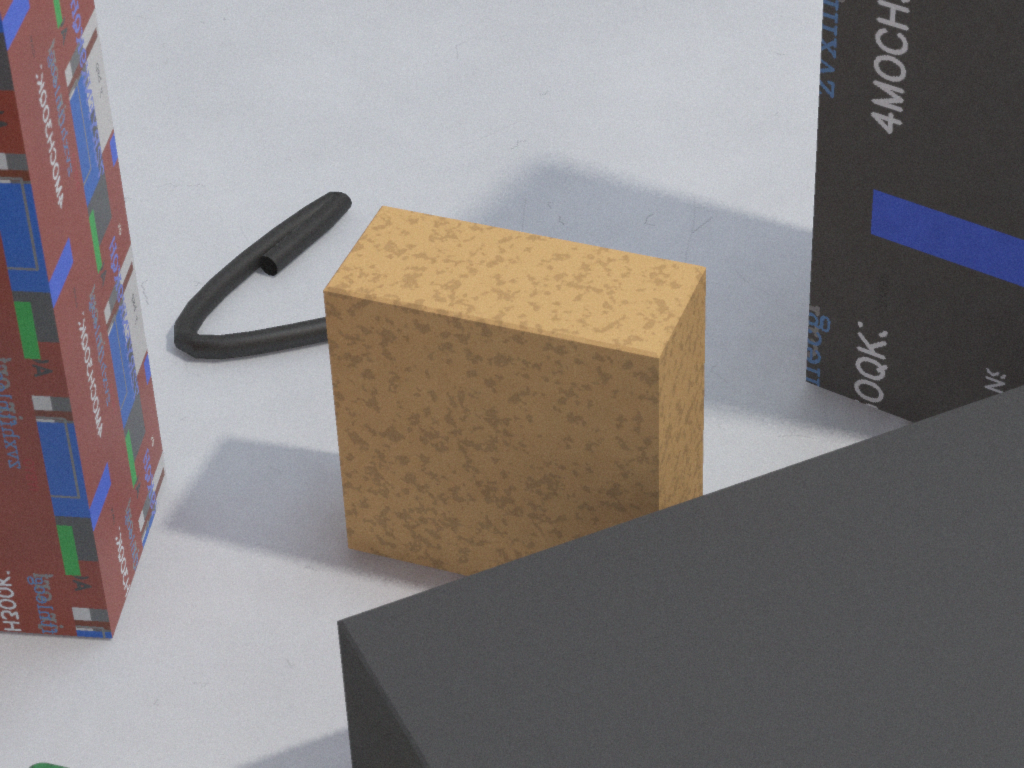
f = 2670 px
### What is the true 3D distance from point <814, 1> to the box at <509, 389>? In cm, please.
29.0 centimetres

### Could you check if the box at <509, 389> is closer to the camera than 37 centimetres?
no

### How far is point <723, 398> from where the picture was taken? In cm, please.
69.4 centimetres

